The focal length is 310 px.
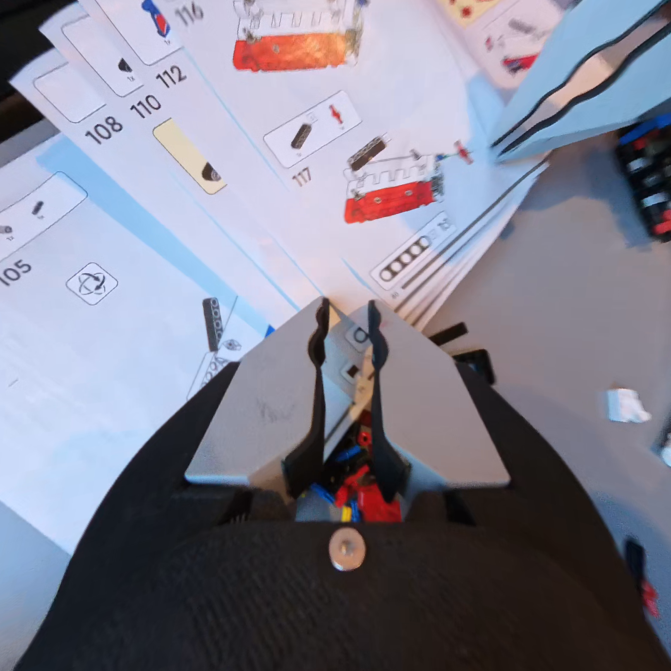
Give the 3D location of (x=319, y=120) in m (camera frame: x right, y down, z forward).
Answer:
(-0.007, -0.104, 0.149)

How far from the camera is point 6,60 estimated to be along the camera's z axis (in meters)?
0.16

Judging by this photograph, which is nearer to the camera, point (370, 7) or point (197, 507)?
point (197, 507)

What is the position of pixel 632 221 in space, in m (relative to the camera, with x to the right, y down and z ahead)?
(0.260, -0.100, 0.258)

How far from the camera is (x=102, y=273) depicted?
15.2 centimetres

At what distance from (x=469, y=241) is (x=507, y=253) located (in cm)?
7.2

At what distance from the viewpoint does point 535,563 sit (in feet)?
0.16

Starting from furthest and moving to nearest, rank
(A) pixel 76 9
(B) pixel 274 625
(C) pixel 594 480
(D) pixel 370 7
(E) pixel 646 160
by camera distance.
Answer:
1. (E) pixel 646 160
2. (C) pixel 594 480
3. (D) pixel 370 7
4. (A) pixel 76 9
5. (B) pixel 274 625

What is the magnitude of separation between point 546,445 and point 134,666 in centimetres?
8.0

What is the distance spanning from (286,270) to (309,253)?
14 mm

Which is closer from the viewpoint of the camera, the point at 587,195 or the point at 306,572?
the point at 306,572

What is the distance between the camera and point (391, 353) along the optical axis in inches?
3.87

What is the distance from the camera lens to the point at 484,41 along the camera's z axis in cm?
24.5

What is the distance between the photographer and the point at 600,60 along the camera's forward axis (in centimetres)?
28.1

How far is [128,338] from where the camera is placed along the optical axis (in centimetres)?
15.1

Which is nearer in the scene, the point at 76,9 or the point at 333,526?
the point at 333,526

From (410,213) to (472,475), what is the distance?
5.30 inches

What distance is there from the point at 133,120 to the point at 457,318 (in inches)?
7.86

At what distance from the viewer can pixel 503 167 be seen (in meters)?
0.18

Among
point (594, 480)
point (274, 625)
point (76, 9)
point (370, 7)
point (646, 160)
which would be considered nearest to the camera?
point (274, 625)

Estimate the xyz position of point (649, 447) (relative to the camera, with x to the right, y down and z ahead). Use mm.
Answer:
(237, 83, 223)

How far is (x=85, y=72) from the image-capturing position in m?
0.14

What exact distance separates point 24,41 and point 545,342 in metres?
0.35
